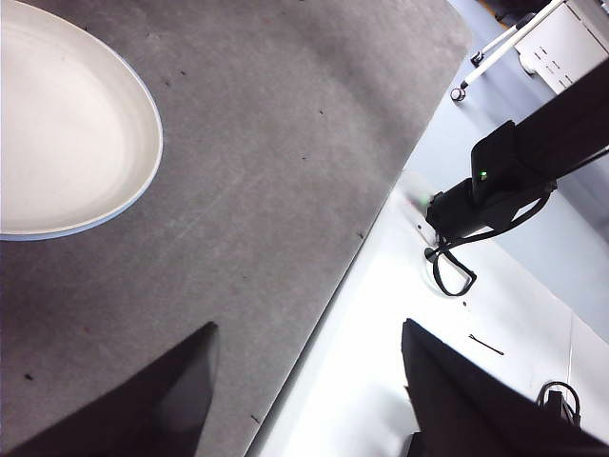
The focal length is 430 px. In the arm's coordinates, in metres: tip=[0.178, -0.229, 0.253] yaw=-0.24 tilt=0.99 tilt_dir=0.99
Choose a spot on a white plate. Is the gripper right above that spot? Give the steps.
White plate: at (83, 132)
Going straight down, the gripper lands at: (160, 428)
Offset right in the image ≈ -0.102 m
Offset up in the image ≈ 0.206 m
Image right, in the arm's axes = (cos(yaw), sin(yaw)) = (cos(-0.24), sin(-0.24)) = (0.971, -0.238)
Image up, in the arm's axes = (-sin(yaw), cos(yaw)) = (0.238, 0.971)
Move = offset right · image right + offset up · image up = -0.102 · (0.971, -0.238) + 0.206 · (0.238, 0.971) = (-0.050, 0.224) m
Target = tip + move = (0.178, -0.229) + (-0.050, 0.224) = (0.128, -0.005) m
Distance to move = √((-0.050)² + 0.224²) = 0.230 m
Lined up (within 0.02 m)? 0.230 ≥ 0.02, so no
